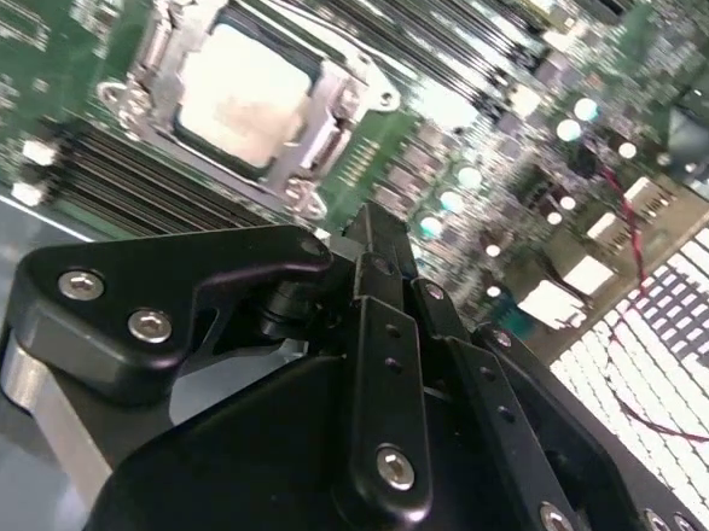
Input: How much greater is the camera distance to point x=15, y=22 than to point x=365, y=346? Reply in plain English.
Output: The gap is 9.1 centimeters.
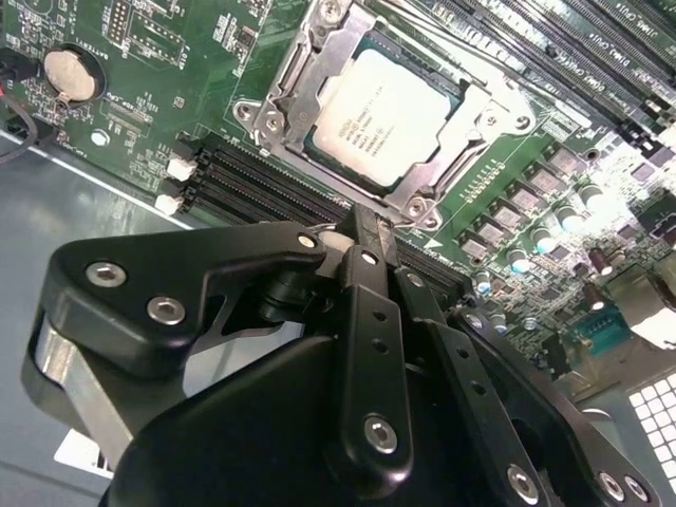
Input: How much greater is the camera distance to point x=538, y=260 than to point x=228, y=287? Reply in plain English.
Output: The gap is 10.8 centimeters.
